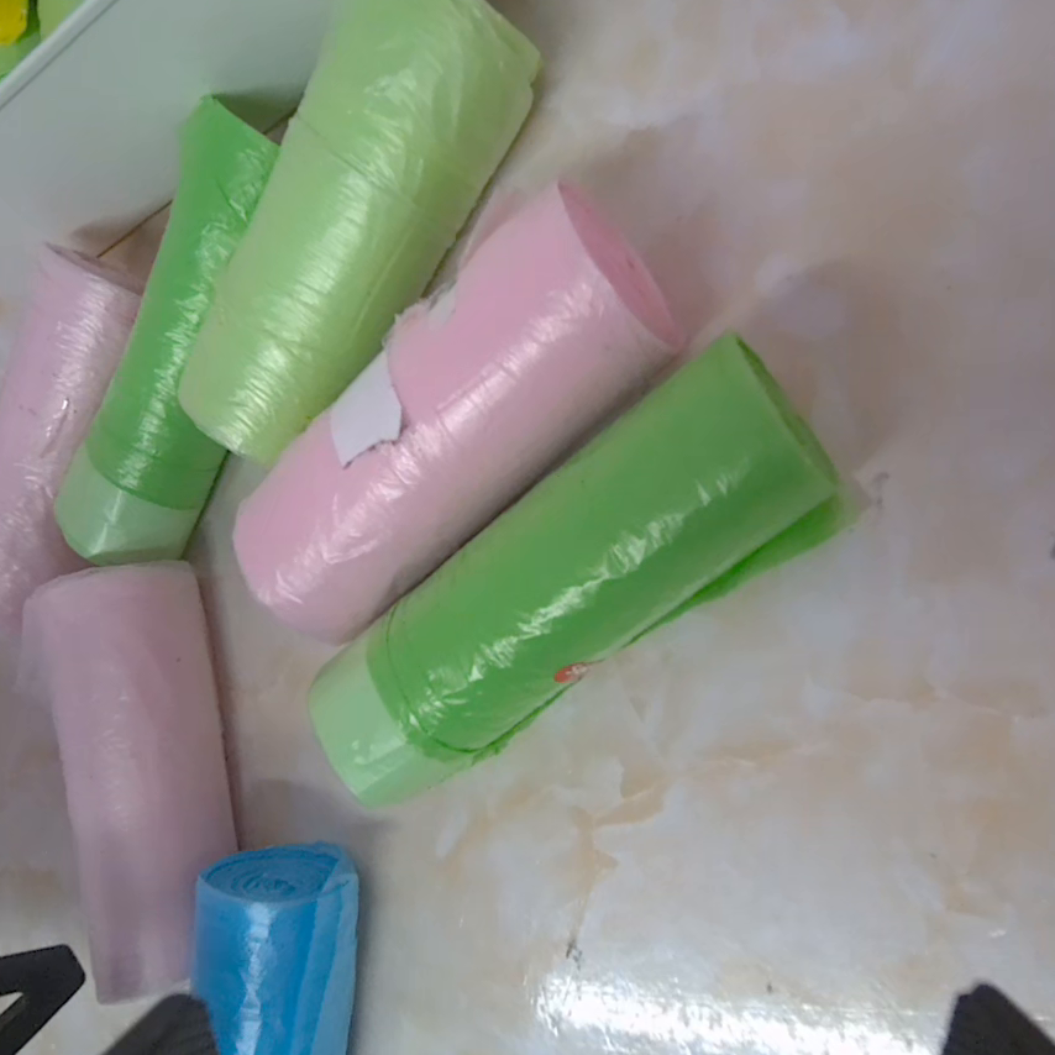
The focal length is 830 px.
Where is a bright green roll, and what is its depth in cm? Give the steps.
Position in the image: (142, 474)
Edge pixels: (112, 563), (258, 131)
Apparent size = √((258 − 112)² + (563 − 131)²) = 456 px
True size ≈ 14.4 cm
Depth = focal length × true size ÷ apparent size = 830 × 14.4 ÷ 456 = 26.2 cm
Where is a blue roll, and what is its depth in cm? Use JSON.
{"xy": [282, 896], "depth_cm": 25.0}
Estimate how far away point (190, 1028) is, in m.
0.09
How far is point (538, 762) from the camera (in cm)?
24.3
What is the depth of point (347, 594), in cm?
23.3
